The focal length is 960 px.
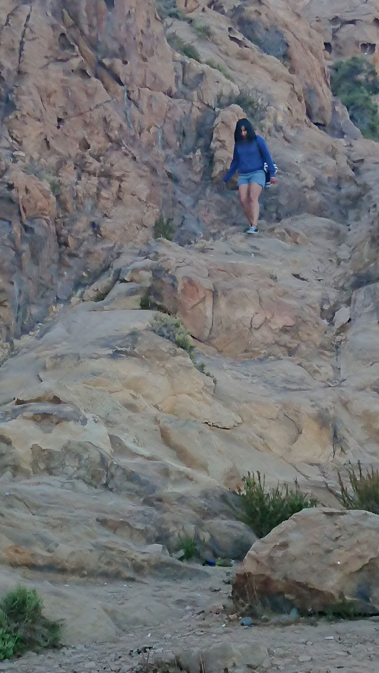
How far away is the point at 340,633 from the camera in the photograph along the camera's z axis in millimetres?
6076

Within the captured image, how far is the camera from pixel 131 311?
12.4 m

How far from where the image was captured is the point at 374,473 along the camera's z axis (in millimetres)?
8044

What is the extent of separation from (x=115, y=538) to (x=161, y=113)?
11149mm

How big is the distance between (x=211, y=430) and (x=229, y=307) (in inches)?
116

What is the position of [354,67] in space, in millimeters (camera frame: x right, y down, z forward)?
(4443, -7230, 26068)

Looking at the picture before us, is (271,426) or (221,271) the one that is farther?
(221,271)

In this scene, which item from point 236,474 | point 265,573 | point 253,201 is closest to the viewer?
point 265,573

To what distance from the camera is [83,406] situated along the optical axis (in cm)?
1008

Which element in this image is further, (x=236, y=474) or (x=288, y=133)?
(x=288, y=133)

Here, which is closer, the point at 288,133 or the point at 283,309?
the point at 283,309

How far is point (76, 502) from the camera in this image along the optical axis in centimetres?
840

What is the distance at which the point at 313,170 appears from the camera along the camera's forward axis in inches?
735

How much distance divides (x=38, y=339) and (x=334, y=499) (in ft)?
14.8

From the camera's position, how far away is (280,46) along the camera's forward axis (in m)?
23.2

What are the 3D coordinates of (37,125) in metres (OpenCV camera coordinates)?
(-2.37, -3.30, 15.46)

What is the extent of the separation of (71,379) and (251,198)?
21.7 ft

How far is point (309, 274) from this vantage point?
1518cm

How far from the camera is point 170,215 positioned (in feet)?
53.1

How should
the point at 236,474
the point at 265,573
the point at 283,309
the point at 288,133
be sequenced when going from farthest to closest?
the point at 288,133 → the point at 283,309 → the point at 236,474 → the point at 265,573

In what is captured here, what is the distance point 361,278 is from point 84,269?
4264 millimetres

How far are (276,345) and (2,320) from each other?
143 inches

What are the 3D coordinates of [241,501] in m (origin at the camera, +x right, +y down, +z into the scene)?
(0.49, 1.56, 9.03)
